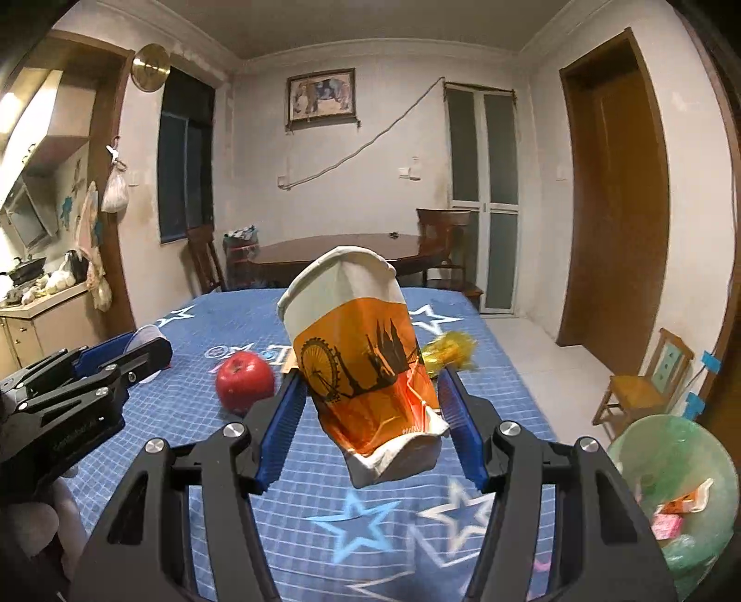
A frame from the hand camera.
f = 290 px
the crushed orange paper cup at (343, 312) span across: 49 mm.
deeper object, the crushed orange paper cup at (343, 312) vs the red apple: The red apple.
